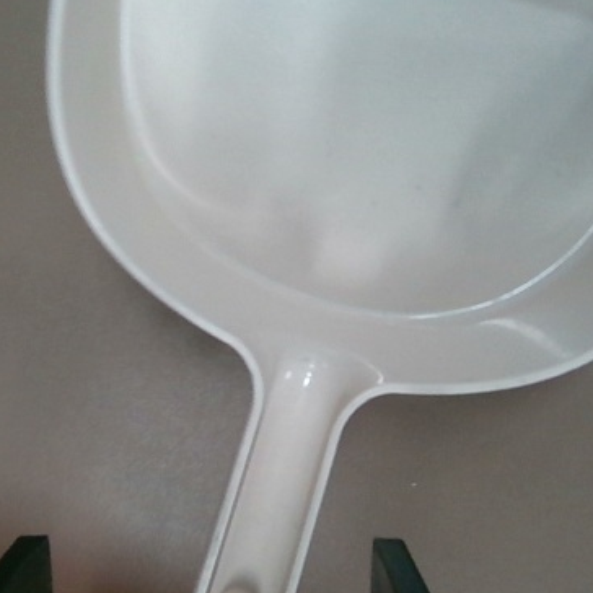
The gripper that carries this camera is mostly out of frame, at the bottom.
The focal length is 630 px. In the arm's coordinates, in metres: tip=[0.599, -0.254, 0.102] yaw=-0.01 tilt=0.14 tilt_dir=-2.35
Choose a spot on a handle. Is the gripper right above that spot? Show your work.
Handle: pixel (294, 466)
Spot straight below the gripper: (231, 507)
Error right in the image ≈ 0.021 m
Error up in the image ≈ 0.014 m
Image right, in the arm's axes = (cos(yaw), sin(yaw)) = (cos(-0.01), sin(-0.01)) = (1.000, -0.010)
Image up, in the arm's axes = (-sin(yaw), cos(yaw)) = (0.010, 1.000)
Move = error right · image right + error up · image up = 0.021 · (1.000, -0.010) + 0.014 · (0.010, 1.000) = (0.021, 0.014) m
New position = tip + move = (0.599, -0.254) + (0.021, 0.014) = (0.620, -0.240) m
Distance to move = √(0.021² + 0.014²) = 0.025 m
Lined up (within 0.02 m)? 0.025 ≥ 0.02, so no
